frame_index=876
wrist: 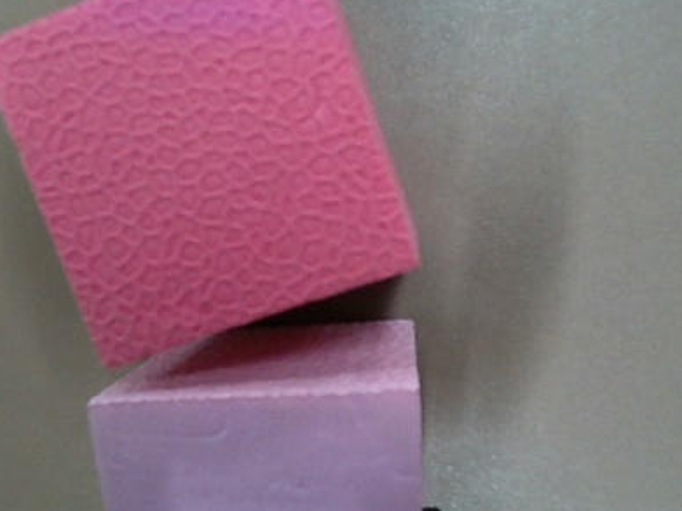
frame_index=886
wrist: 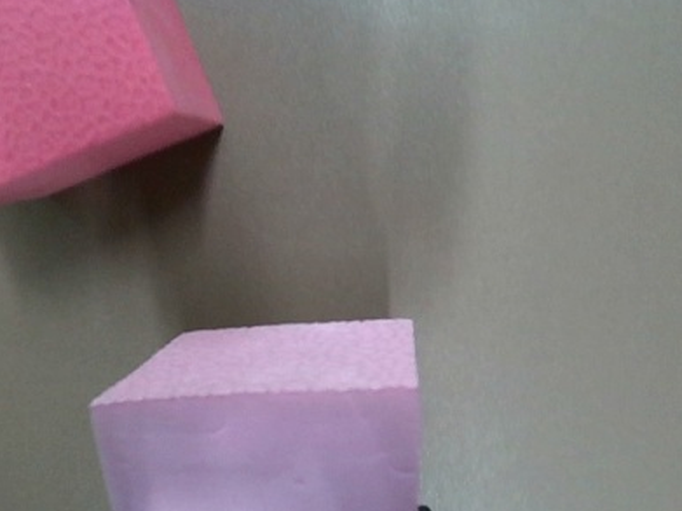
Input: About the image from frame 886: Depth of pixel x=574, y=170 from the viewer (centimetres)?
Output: 20 centimeters
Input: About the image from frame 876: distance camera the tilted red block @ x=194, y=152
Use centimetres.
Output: 11 centimeters
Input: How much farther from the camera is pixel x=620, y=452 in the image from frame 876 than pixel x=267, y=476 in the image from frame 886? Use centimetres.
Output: 5 centimeters
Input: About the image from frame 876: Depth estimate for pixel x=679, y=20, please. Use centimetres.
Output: 16 centimeters
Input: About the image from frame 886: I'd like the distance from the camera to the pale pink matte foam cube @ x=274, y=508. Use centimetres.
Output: 12 centimeters
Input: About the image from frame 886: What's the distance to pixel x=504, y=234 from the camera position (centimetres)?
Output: 21 centimeters
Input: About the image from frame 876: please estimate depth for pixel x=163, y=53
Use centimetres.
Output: 11 centimeters
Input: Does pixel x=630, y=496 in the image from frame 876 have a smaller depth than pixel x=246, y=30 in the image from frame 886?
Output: yes
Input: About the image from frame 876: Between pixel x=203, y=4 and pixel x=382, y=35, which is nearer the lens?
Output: pixel x=203, y=4
